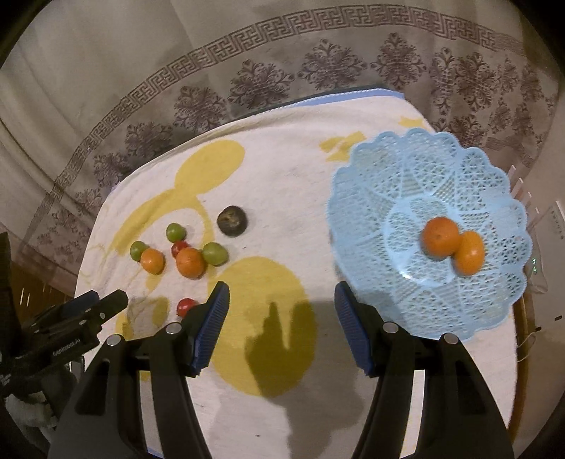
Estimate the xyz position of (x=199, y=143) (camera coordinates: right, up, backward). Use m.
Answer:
(-0.172, 0.188, -0.415)

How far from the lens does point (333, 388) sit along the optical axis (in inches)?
6.20

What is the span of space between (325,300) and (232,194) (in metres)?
0.199

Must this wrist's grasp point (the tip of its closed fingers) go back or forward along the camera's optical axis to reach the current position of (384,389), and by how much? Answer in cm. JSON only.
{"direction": "back", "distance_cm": 8.3}

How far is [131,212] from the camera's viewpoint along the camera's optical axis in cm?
38.1

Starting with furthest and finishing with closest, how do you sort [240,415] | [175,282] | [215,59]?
[215,59] → [175,282] → [240,415]

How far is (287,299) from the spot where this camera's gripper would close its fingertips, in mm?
91

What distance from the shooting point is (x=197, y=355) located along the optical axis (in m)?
0.067

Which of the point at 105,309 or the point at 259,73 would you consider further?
the point at 259,73

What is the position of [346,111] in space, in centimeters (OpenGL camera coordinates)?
(10.5, 19.1, -29.7)

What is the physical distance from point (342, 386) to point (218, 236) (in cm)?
23.1

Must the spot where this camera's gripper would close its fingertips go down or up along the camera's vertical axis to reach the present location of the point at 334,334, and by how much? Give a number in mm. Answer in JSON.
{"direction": "down", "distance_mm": 59}

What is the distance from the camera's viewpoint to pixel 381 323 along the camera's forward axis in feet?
0.255

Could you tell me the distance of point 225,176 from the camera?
0.333m

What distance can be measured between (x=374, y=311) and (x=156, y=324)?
28.9 centimetres

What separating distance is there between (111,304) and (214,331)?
0.125 metres

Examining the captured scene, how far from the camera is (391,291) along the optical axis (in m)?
0.166

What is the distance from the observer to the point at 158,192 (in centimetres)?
38.0

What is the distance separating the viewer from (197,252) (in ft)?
0.834

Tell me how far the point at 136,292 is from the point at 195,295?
0.130m

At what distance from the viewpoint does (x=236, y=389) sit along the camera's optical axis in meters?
0.184

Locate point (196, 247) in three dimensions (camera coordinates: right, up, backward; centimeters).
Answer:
(-11.7, -2.2, -28.9)

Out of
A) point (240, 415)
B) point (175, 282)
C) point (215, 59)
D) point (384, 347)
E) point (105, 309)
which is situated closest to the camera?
point (384, 347)

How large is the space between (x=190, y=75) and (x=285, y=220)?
1.231 ft

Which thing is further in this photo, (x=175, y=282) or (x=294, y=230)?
(x=175, y=282)

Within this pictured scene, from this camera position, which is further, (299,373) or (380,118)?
(380,118)

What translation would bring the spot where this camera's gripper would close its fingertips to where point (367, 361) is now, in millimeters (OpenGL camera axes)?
(31, -11, 64)
